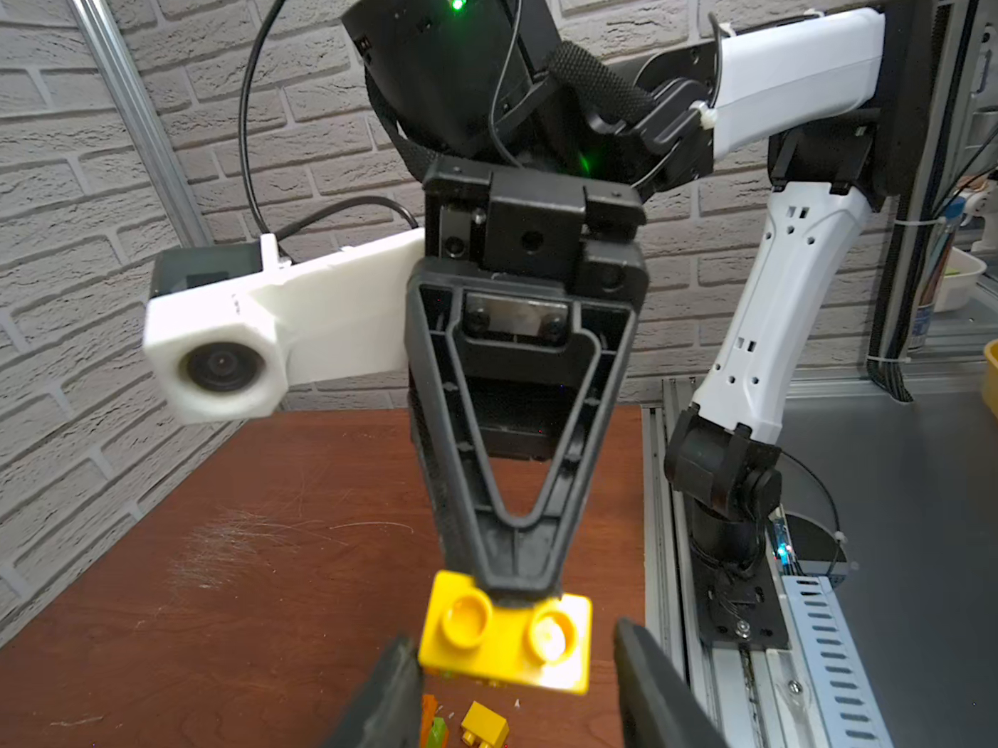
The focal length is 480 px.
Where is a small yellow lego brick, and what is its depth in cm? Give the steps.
Location: (483, 640)
Opposite edges: (425, 618), (589, 649)
Span in the image = √((589 − 425)² + (649 − 618)²) = 167 px
Actual span ≈ 3.2 cm
Distance = focal length × actual span ÷ span in the image = 480 × 3.2 ÷ 167 = 9.2 cm
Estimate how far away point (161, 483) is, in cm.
72.7
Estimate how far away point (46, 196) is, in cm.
60.9
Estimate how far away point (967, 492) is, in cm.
48.7
